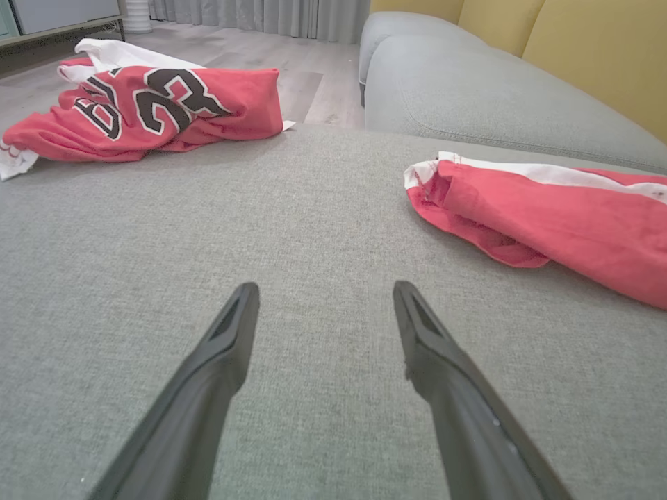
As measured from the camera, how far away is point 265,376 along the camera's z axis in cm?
15.5

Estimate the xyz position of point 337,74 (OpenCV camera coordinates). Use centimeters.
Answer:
(2.4, -112.9, 221.8)

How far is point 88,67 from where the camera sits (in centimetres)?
30.8

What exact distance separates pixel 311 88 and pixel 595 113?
1526 millimetres

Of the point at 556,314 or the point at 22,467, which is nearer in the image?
the point at 22,467

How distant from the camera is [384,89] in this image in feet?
3.00

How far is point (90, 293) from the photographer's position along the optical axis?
0.18 metres

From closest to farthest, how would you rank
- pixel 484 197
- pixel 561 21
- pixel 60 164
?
pixel 484 197
pixel 60 164
pixel 561 21

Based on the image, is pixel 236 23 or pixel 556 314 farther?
pixel 236 23

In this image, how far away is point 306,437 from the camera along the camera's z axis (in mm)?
139

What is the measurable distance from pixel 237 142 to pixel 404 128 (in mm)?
386

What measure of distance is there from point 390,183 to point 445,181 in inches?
2.42

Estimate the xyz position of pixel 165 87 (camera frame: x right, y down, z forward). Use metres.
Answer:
(-0.137, -0.133, 0.275)

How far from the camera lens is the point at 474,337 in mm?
180

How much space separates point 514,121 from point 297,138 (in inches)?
17.39

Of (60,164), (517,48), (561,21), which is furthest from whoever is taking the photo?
(517,48)

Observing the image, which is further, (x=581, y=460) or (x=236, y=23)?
(x=236, y=23)

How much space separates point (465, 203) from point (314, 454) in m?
0.16

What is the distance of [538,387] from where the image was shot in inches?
6.44

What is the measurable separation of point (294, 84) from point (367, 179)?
1896 mm

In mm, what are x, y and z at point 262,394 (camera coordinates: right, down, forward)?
(-32, 65, 149)

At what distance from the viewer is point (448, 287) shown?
0.20 meters

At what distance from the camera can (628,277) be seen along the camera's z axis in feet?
0.65
